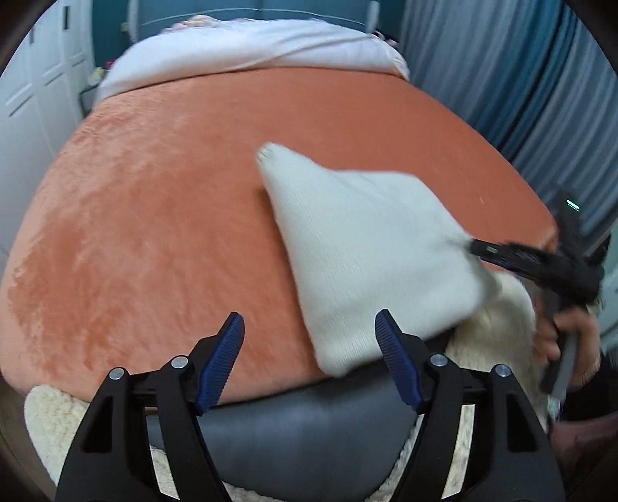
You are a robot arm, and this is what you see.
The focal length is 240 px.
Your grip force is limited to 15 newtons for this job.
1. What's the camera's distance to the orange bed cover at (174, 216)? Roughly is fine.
Around 12 inches.
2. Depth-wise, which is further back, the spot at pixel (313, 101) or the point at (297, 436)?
The spot at pixel (313, 101).
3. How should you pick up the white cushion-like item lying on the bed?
Pinch it gently by a corner or edge and lift slowly, because it is soft and bends easily.
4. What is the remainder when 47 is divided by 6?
5
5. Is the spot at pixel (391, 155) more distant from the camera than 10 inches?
Yes.
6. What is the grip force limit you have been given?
15 newtons
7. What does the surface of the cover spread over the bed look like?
It looks soft and plush, with lighter and darker patches in its orange pile.
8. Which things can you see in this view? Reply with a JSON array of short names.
["bed", "orange bed cover", "white cushion-like item", "white bedding", "blue headboard", "curtains", "white panelled doors", "cream fleecy fabric", "hand", "black handheld gripper"]
